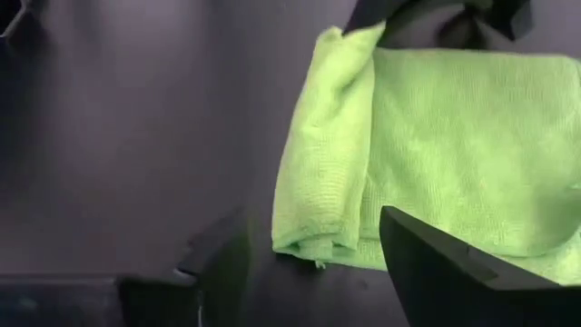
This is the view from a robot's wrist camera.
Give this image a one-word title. Cloth
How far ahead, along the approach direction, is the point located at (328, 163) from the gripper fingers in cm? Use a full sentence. The along-axis distance from the fingertips to the point located at (328, 163) works out to 4.1 centimeters.
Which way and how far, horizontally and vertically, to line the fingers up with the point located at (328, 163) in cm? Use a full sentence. The in-plane displacement between the gripper axis and the point located at (328, 163) amounts to 0.7 centimeters to the right and 0.5 centimeters up.
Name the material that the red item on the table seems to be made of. Fabric, but it's yellow-green, not red.
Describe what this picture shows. A bright yellow-green cloth with its left side folded over lies on a dark surface, with black gripper parts at the edges of the view.
